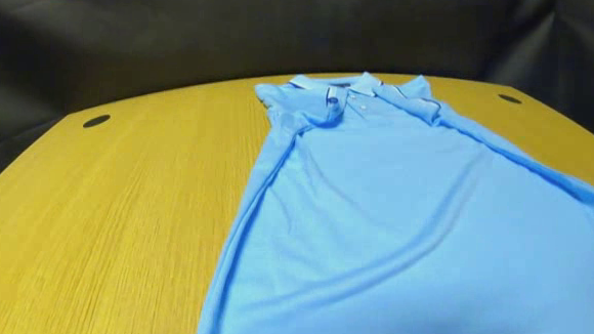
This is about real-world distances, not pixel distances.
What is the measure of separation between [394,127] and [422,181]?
13.3 cm

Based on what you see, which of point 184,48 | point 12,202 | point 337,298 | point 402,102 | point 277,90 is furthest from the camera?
point 184,48

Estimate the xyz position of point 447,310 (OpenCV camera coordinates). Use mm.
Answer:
(91, 89, 160)

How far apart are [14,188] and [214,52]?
45.2 cm

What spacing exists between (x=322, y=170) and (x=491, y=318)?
19.8 centimetres

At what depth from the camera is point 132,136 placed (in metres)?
0.413

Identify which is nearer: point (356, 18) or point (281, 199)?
point (281, 199)

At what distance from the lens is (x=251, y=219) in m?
0.239

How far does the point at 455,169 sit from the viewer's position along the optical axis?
0.991ft

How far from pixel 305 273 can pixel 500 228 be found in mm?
166

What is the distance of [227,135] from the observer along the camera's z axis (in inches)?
15.24

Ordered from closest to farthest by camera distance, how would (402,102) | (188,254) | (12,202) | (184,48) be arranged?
(188,254)
(12,202)
(402,102)
(184,48)

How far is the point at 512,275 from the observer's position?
181 millimetres

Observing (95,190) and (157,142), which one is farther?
(157,142)

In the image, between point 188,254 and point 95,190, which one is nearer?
point 188,254

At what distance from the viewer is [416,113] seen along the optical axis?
428mm

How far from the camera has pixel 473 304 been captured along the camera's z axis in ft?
0.532

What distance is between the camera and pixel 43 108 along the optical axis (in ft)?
1.817

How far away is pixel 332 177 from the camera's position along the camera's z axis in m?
0.288

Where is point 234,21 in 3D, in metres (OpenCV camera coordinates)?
(-0.109, -0.333, 0.576)

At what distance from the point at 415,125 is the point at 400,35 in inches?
14.32

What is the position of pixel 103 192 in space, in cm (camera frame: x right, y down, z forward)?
(-19.2, 1.9, 28.7)

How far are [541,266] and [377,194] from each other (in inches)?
5.96
